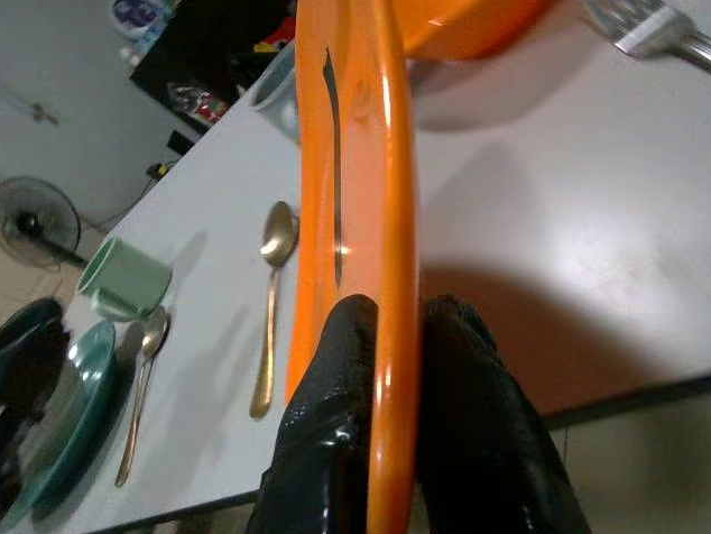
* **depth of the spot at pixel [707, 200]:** 6 inches
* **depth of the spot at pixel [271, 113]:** 14 inches
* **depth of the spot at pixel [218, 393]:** 13 inches
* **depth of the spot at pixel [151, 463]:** 14 inches
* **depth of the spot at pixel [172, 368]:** 16 inches
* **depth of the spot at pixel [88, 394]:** 19 inches
